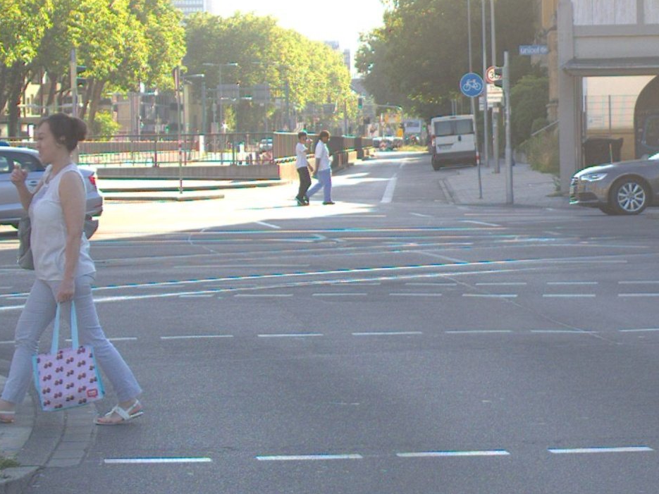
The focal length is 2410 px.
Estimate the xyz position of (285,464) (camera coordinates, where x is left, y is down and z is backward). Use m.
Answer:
(0.20, 0.99, -11.07)

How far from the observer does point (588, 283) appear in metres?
23.2

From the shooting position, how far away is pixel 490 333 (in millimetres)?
17980

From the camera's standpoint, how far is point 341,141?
55.6 m

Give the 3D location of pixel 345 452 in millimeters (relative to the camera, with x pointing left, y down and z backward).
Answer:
(-74, 967, -11493)

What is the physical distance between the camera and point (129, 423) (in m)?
12.4

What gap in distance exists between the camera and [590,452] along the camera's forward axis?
37.3ft

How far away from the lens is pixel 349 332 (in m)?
18.2

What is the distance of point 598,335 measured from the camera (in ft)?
58.7

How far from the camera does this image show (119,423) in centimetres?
1247

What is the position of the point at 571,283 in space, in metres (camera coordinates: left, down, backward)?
(-2.35, 0.36, -23.32)

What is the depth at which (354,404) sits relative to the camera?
13372 mm
